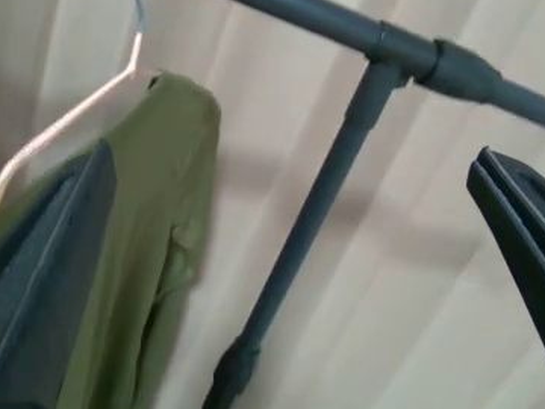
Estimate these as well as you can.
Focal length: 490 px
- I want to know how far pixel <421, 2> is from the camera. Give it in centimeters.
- Looks like 51.2cm.
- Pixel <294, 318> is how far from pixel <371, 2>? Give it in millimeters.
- 466mm or so.
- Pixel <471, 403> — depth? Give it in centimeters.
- It's 93.0cm away.
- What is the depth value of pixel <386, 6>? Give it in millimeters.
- Approximately 510mm.
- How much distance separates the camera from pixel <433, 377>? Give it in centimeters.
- That's 88.9cm.
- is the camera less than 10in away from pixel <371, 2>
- no
